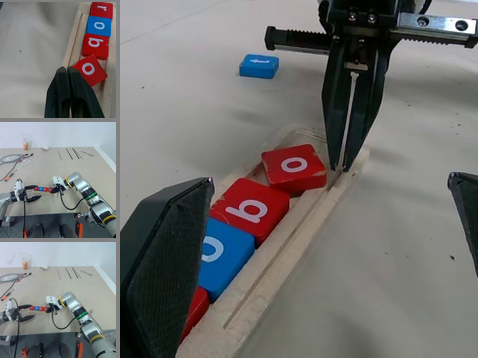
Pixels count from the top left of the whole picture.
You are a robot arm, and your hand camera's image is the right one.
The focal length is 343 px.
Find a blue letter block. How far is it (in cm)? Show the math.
Pixel: (258, 65)
Endpoints: (240, 64), (277, 68)
Apparent size = sqrt((277 - 240)**2 + (68 - 64)**2) = 37 px
Actual size ~ 3.2 cm
Depth = focal length * actual size / apparent size = 343 * 3.2 / 37 = 29.7 cm
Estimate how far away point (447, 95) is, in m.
0.303
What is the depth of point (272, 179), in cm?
18.0
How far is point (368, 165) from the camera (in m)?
0.213
